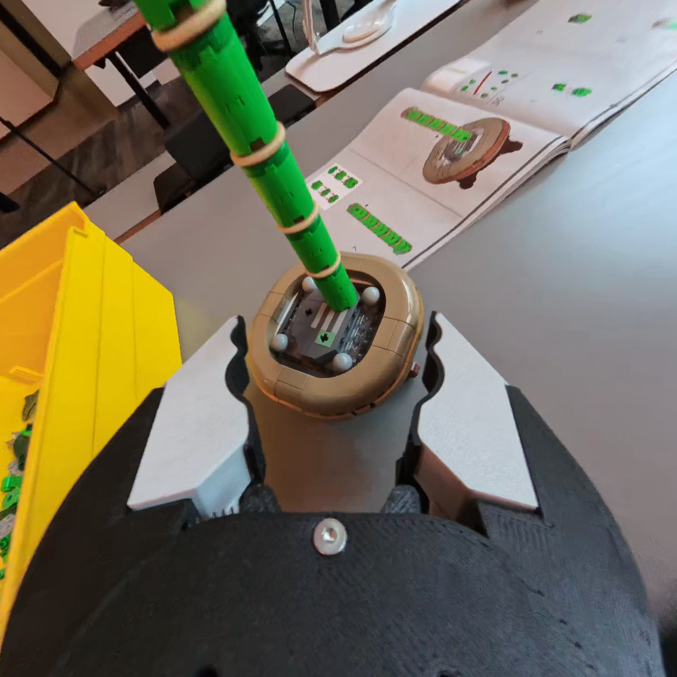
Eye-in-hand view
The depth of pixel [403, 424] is 16.8 centimetres.
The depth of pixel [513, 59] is 27.5 centimetres.
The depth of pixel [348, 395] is 13.1 centimetres.
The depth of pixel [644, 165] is 18.7 centimetres.
